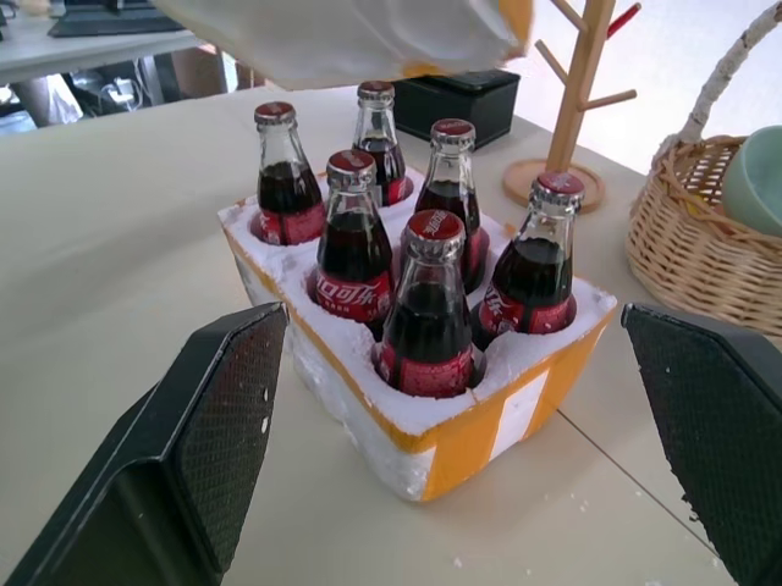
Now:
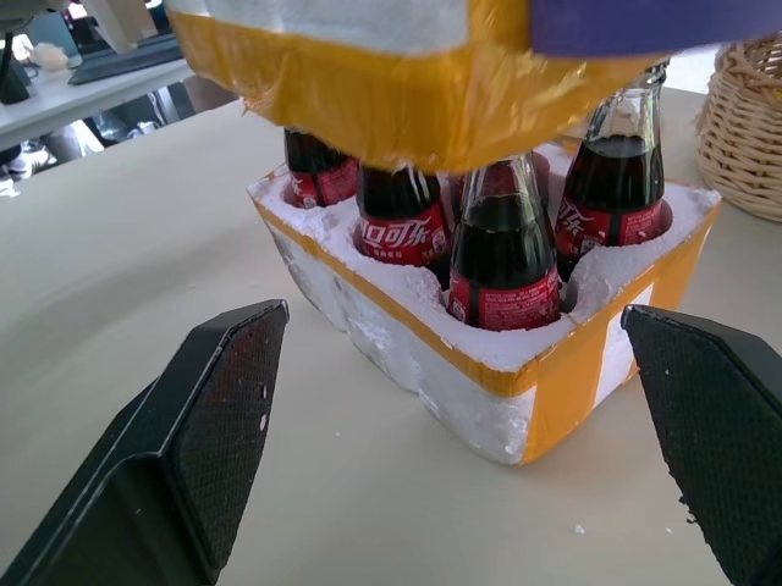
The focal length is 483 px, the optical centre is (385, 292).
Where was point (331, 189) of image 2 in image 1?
[294, 230]
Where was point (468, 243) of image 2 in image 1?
[399, 319]
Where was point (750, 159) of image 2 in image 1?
[663, 255]
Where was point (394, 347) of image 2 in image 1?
[328, 385]
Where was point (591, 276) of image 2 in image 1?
[499, 357]
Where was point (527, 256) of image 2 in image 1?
[444, 339]
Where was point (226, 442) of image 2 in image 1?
on the gripper
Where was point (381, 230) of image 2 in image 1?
[335, 287]
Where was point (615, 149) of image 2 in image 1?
[536, 253]
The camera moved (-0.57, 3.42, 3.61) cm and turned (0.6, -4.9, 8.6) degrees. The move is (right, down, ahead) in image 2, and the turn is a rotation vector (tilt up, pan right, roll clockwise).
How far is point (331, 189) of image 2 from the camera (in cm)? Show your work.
Same point in image 1: (294, 230)
Lens distortion: small
Corrected for the turn = (294, 230) rotated by (-0.6, 4.9, -8.6) degrees = (328, 247)
Shift in y = 247 - 189 = 58 px
Pixels from centre = 247 - 292 = -45 px
Depth = (focal length × move down - pixels from centre × move ahead) / shift = (483 × 3.42 - (-45) × 3.61) / 58 = (1651.86 - (-162.45)) / 58 = 1814.31 / 58 = 31.3 cm
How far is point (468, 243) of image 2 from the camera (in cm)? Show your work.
Same point in image 1: (399, 319)
Lens distortion: small
Corrected for the turn = (399, 319) rotated by (-0.6, 4.9, -8.6) degrees = (445, 319)
Shift in y = 319 - 243 = 76 px
Pixels from centre = 319 - 292 = 27 px
Depth = (focal length × move down - pixels from centre × move ahead) / shift = (483 × 3.42 - 27 × 3.61) / 76 = (1651.86 - 97.47) / 76 = 1554.39 / 76 = 20.5 cm
